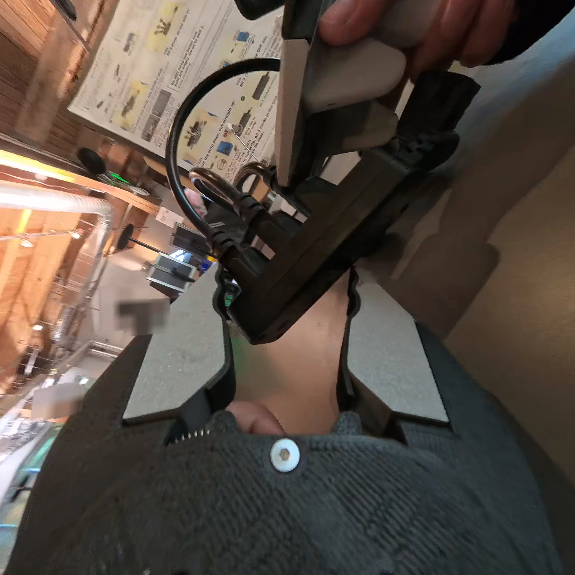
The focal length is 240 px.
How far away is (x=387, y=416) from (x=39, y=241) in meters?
6.068

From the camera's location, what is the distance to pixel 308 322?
9.19 inches

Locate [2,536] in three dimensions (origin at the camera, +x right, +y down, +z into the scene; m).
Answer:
(-4.944, 4.310, 4.181)

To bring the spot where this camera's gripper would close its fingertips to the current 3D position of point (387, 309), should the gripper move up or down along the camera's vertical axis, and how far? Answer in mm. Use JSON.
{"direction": "down", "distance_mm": 24}

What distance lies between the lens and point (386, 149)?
11.4cm

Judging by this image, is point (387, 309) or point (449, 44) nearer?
point (387, 309)

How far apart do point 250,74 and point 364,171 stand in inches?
14.28

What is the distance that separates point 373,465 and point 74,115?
27.29 inches

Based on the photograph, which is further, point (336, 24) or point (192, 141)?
point (192, 141)

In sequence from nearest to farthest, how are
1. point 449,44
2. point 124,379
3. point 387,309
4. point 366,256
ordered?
1. point 124,379
2. point 387,309
3. point 449,44
4. point 366,256

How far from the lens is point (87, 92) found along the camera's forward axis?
17.90 inches

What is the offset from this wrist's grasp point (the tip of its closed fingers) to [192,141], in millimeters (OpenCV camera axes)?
(-146, -210, 219)

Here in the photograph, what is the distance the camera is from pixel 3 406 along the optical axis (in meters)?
4.141

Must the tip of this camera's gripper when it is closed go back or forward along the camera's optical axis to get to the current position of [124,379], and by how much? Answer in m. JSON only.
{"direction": "back", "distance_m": 0.084}

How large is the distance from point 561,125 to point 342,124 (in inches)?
4.11

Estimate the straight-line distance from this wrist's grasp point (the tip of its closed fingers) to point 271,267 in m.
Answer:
0.030

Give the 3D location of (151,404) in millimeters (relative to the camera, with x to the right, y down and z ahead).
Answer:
(-35, 30, 63)

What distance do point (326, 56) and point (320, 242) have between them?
0.095 meters

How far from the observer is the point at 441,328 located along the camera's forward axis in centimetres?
11.6

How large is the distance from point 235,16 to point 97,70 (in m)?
0.294

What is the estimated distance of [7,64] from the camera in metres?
2.566

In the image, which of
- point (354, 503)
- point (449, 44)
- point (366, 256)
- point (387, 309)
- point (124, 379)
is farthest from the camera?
point (366, 256)

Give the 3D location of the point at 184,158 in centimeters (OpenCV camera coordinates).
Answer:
(-15.9, -19.9, 37.3)

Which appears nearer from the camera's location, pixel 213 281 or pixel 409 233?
pixel 213 281

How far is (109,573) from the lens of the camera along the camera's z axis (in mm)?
37

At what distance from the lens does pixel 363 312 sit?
0.094 metres

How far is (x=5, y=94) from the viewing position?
2695mm
